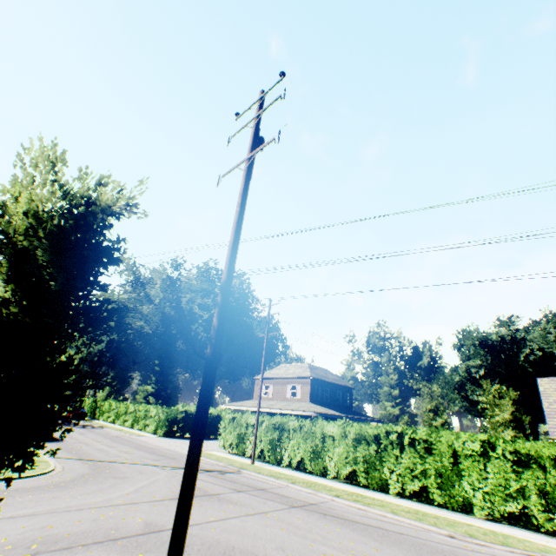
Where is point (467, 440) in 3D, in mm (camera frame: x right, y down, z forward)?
(8717, 7480, 12766)

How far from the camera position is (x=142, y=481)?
12.3 metres

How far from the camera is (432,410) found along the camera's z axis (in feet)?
157

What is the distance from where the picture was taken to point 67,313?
189 inches

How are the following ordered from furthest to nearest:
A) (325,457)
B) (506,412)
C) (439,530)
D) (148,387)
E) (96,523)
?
(148,387)
(506,412)
(325,457)
(439,530)
(96,523)

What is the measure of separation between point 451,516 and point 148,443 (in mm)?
22939

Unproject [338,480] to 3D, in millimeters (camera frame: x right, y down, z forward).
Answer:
(3641, 12234, 16766)

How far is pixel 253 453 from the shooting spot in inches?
752

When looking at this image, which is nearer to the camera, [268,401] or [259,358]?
[268,401]

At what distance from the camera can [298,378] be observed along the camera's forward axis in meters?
35.8

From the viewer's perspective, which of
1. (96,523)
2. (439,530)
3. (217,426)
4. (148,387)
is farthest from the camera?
(148,387)

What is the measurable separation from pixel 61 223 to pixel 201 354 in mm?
67055

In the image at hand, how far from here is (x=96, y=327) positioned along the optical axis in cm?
498

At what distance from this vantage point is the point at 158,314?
64.6 metres

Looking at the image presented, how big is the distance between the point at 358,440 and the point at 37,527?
47.2 ft

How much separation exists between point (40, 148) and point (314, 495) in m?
16.0

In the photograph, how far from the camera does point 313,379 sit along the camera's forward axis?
35312 mm

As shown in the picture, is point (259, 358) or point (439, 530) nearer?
point (439, 530)

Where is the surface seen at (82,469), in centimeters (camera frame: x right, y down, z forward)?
(-942, 921, 1337)

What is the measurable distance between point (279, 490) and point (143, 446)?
14.7m

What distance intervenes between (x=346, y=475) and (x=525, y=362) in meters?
50.8

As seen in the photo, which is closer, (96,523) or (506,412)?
(96,523)

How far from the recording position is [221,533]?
7902 mm
